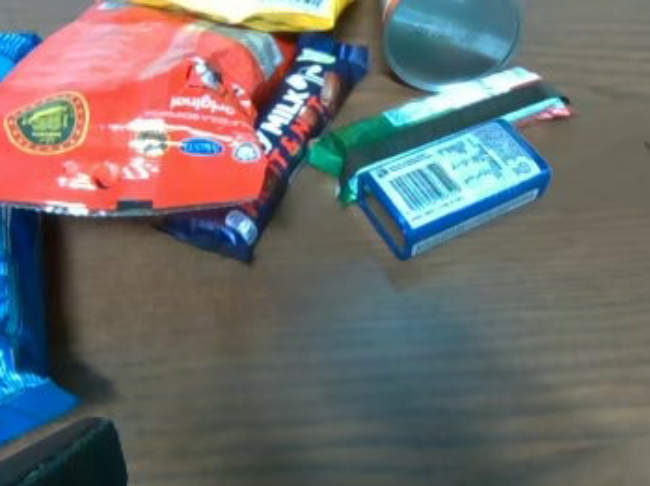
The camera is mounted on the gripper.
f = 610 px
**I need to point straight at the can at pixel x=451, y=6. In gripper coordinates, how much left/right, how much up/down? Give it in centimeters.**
3 centimeters to the right / 5 centimeters up

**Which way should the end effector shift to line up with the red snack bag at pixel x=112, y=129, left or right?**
left

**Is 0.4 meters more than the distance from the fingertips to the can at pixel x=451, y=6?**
yes

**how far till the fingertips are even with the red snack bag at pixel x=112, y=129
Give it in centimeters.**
14 centimeters

